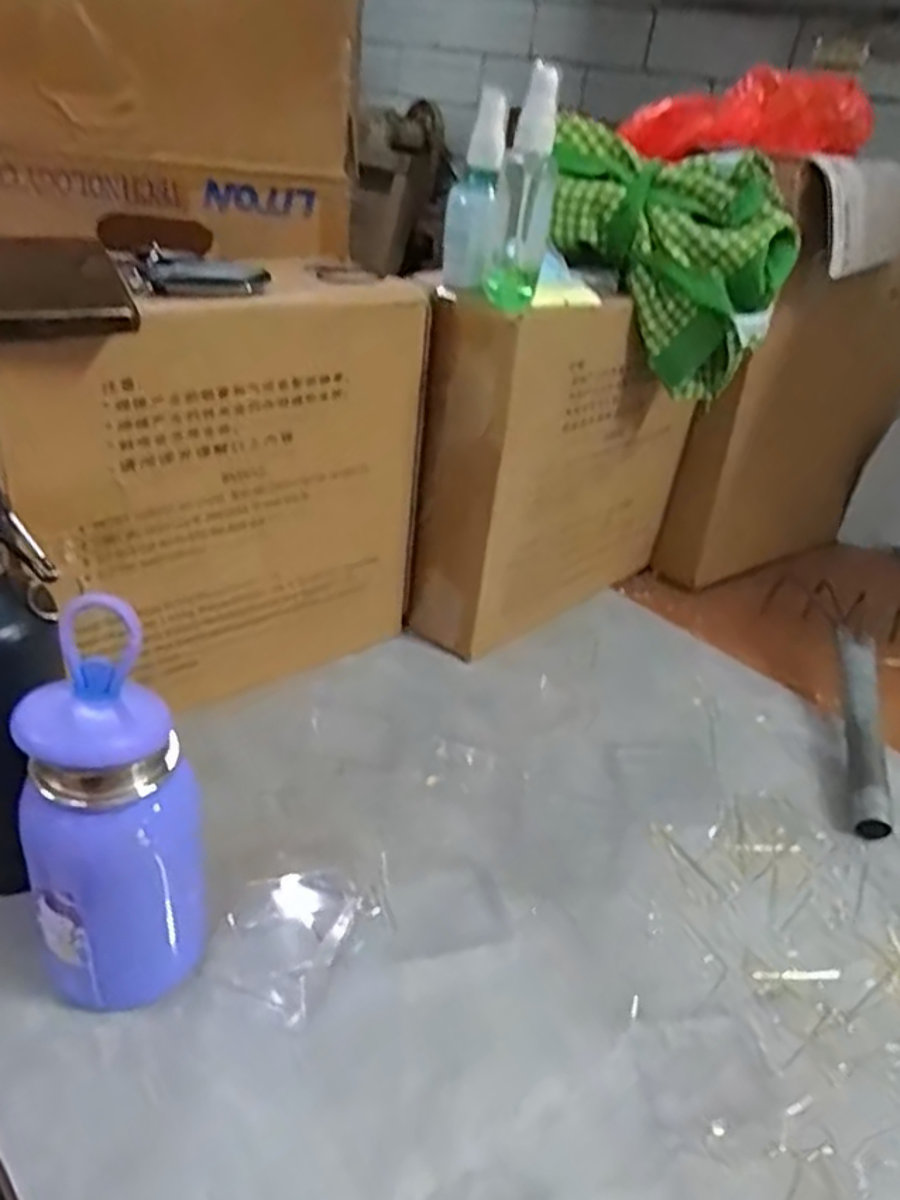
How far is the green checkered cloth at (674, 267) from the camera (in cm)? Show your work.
Edges: (701, 153), (699, 400)
Physical size ≈ 18.2 cm
Size in the image = √((701 − 699)² + (400 − 153)²) = 247 px
Focal length ≈ 860 px
Distance = focal length × physical size / size in the image = 860 × 18.2 / 247 = 63.4 cm
